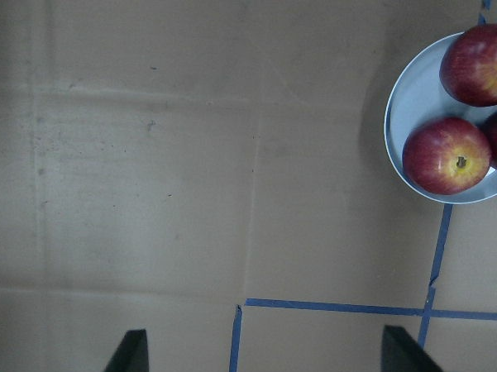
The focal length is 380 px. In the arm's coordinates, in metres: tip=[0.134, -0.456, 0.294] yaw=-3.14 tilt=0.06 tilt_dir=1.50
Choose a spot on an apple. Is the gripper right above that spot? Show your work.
Apple: pixel (446, 156)
Where the gripper would land: (246, 210)
Gap right in the image ≈ 0.191 m
Gap up in the image ≈ 0.064 m
Image right, in the arm's axes = (cos(yaw), sin(yaw)) = (cos(-3.14), sin(-3.14)) = (-1.000, -0.002)
Image up, in the arm's axes = (-sin(yaw), cos(yaw)) = (0.002, -1.000)
Move = gap right × image right + gap up × image up = 0.191 × (-1.000, -0.002) + 0.064 × (0.002, -1.000) = (-0.191, -0.064) m
Goal = tip + move = (0.134, -0.456) + (-0.191, -0.064) = (-0.057, -0.520) m
Length of the move = √((-0.191)² + (-0.064)²) = 0.201 m
Lined up (within 0.02 m)? 0.201 ≥ 0.02, so no
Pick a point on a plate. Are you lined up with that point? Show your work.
Plate: pixel (418, 99)
Where the gripper would land: (246, 210)
Gap right in the image ≈ 0.191 m
Gap up in the image ≈ 0.124 m
Image right, in the arm's axes = (cos(yaw), sin(yaw)) = (cos(-3.14), sin(-3.14)) = (-1.000, -0.002)
Image up, in the arm's axes = (-sin(yaw), cos(yaw)) = (0.002, -1.000)
Move = gap right × image right + gap up × image up = 0.191 × (-1.000, -0.002) + 0.124 × (0.002, -1.000) = (-0.191, -0.124) m
Goal = tip + move = (0.134, -0.456) + (-0.191, -0.124) = (-0.057, -0.580) m
Length of the move = √((-0.191)² + (-0.124)²) = 0.228 m
Lined up (within 0.02 m)? 0.228 ≥ 0.02, so no
